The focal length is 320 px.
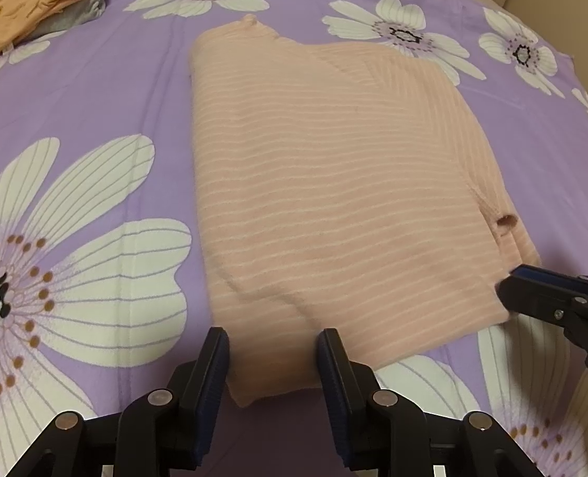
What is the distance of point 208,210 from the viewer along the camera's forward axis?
135 mm

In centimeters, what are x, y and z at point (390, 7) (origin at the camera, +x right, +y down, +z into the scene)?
(15.8, -37.1, 40.5)

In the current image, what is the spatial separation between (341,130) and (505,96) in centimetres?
32.6

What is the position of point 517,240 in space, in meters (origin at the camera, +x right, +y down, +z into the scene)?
(0.140, -0.001, 0.167)

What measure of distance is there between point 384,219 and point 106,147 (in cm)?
17.1

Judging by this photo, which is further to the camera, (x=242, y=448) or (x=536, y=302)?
(x=536, y=302)

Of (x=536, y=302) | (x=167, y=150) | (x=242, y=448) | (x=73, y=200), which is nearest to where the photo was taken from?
(x=242, y=448)

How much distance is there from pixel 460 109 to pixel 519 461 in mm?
222

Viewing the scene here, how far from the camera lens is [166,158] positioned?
174 mm

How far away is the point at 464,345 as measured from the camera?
5.41 inches

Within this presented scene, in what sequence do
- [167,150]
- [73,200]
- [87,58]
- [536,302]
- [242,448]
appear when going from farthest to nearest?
[87,58] > [167,150] > [73,200] > [536,302] > [242,448]

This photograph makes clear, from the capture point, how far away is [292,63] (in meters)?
0.20

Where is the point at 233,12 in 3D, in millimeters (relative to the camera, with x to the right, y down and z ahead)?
(-71, -287, 330)

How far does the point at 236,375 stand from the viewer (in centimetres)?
11.0

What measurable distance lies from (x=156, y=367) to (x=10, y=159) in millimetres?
194

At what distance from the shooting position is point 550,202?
0.22m

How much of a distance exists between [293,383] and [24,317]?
0.13 metres

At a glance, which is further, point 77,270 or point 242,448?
point 77,270

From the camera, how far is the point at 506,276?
14.5cm

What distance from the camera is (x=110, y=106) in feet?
0.66

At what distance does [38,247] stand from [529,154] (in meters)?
0.40

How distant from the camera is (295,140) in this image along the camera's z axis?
0.15 m

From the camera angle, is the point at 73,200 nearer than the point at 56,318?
No
